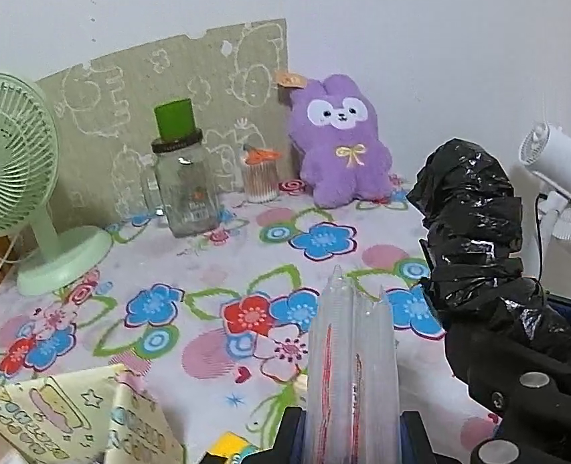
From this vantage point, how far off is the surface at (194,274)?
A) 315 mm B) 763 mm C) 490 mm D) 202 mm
C) 490 mm
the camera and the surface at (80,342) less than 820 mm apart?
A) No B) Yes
B) Yes
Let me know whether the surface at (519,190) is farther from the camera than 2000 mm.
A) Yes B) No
B) No
